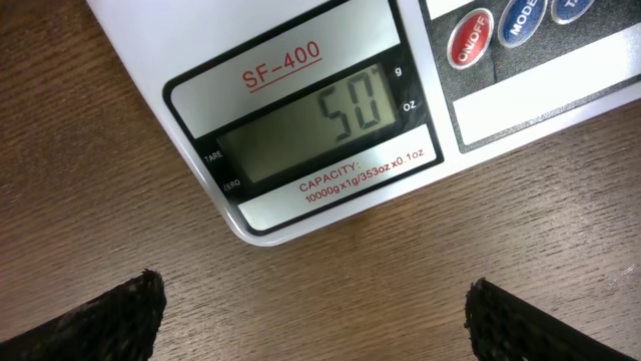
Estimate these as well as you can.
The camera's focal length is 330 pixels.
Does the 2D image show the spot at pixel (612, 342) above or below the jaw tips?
below
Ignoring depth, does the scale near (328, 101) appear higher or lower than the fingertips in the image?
higher
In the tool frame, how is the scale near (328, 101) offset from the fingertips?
3 mm right, then 51 mm up, then 23 mm forward
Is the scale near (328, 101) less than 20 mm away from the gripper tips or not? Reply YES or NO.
NO
